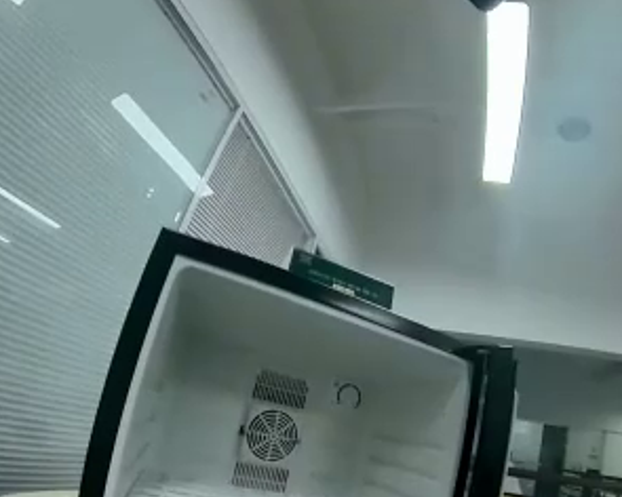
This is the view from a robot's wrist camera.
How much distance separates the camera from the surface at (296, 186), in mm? around 2147 millimeters
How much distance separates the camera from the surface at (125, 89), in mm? around 1053 millimeters
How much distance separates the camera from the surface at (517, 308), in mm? around 2482 millimeters
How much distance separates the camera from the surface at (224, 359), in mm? around 456 millimeters
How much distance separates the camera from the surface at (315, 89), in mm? around 2363 millimeters
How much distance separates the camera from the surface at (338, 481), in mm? around 431 millimeters
